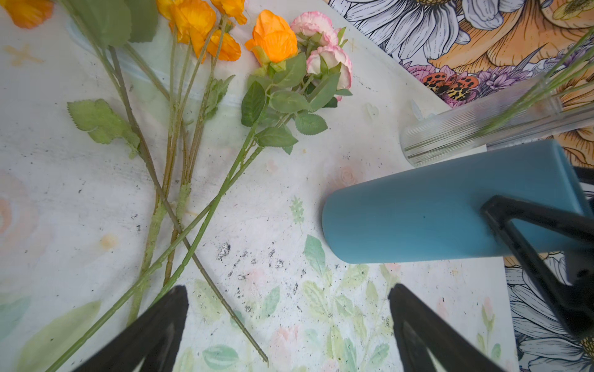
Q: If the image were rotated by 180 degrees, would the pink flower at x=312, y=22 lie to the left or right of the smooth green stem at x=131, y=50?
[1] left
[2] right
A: [1]
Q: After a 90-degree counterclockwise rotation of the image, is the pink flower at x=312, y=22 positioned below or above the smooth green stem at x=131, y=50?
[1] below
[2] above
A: [2]
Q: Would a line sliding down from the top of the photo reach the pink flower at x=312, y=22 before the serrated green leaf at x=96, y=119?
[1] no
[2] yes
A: [2]
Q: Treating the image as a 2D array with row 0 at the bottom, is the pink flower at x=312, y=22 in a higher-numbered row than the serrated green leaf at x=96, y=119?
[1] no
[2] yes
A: [2]
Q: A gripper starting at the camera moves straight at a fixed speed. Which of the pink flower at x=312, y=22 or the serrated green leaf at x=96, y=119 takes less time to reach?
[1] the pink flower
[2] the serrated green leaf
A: [2]
